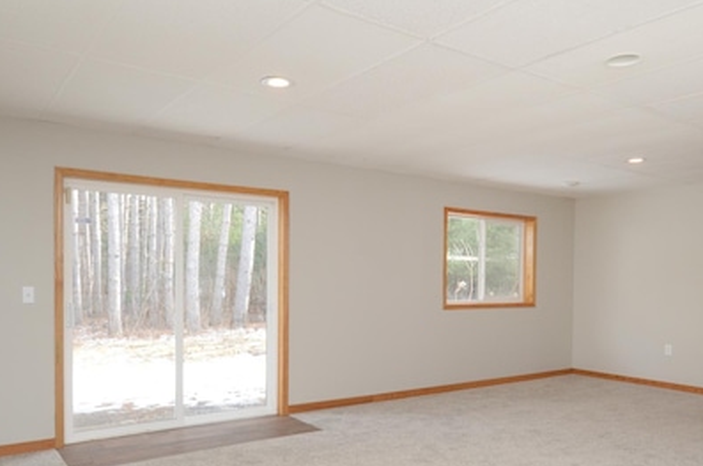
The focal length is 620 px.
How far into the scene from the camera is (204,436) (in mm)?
4528

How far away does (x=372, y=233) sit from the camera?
5.92 metres

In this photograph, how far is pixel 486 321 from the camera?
22.3ft

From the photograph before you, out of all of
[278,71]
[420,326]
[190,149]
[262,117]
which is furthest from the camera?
[420,326]

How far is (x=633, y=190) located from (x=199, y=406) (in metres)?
5.24

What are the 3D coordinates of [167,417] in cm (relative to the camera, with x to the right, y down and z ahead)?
(-146, 147, 482)

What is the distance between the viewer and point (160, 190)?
15.9 ft

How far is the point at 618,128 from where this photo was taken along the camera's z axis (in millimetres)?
4222

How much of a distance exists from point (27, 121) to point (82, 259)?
1004 millimetres

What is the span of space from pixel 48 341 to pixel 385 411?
2.78m

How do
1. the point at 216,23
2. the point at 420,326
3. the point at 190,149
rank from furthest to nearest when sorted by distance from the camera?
the point at 420,326 → the point at 190,149 → the point at 216,23

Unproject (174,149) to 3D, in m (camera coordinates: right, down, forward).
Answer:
(-1.37, -0.63, 4.88)

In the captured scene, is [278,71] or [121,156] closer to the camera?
[278,71]

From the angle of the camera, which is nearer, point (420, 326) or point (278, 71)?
point (278, 71)

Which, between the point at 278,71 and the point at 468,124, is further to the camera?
the point at 468,124

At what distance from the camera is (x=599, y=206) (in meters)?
7.48

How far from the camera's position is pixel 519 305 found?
715 cm

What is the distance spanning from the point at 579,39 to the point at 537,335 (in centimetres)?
515

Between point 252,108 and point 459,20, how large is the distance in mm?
1720

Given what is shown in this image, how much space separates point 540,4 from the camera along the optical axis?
2412 mm

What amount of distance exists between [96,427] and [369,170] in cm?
324

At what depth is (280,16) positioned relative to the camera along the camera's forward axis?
257 cm

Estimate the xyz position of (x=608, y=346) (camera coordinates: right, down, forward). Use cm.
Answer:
(309, 137, 725)
